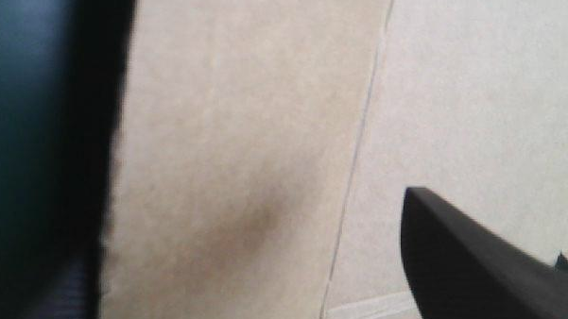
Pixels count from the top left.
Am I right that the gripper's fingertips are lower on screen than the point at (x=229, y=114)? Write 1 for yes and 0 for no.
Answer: 1
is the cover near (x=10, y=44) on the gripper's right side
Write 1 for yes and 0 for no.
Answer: 0
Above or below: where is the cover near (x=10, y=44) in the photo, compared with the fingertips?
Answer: above
